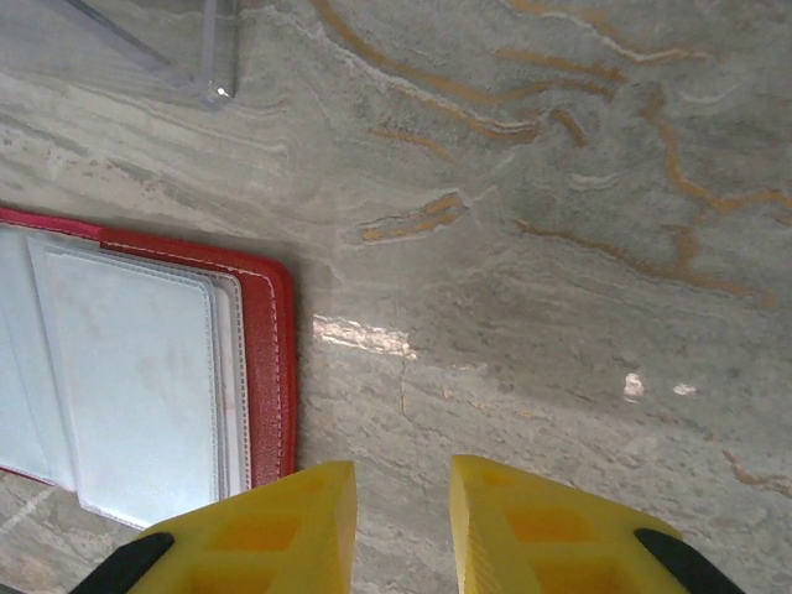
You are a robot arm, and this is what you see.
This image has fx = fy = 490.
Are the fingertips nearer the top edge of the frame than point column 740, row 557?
Yes.

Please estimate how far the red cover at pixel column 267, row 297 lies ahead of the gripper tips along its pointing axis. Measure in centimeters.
About 3.5 centimeters, forward only.

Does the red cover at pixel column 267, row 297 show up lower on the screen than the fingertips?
No.

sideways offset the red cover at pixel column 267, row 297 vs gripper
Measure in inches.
For the red cover at pixel column 267, row 297: 1.3 inches to the left.

